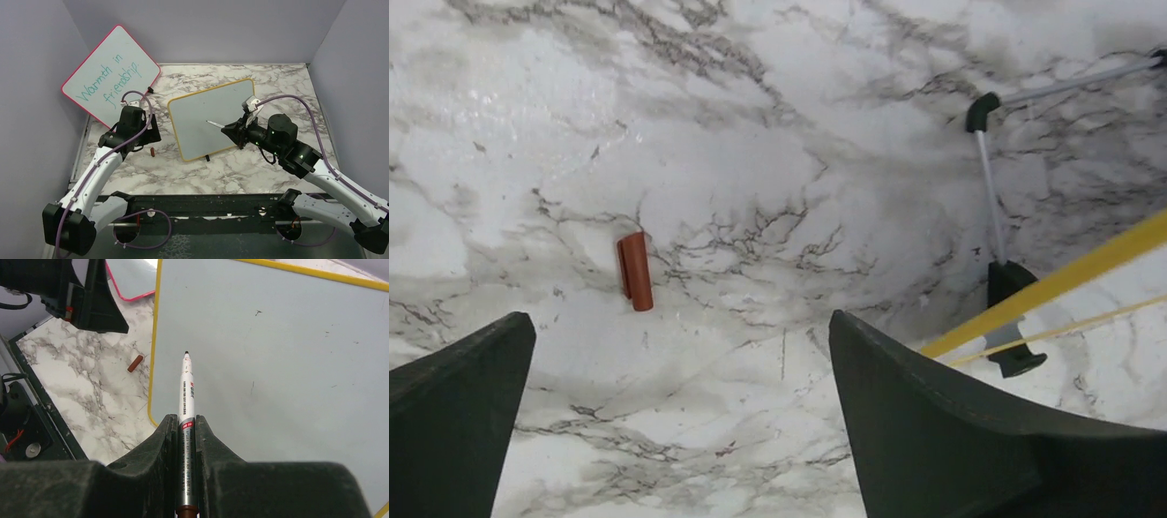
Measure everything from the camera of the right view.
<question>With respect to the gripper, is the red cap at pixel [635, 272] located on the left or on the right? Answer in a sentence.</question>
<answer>The red cap at pixel [635, 272] is positioned to the gripper's left.</answer>
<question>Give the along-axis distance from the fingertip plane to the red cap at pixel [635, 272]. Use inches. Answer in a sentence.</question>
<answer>Measured along the approach axis, the fingertips are short of the red cap at pixel [635, 272] by 3.2 inches.</answer>
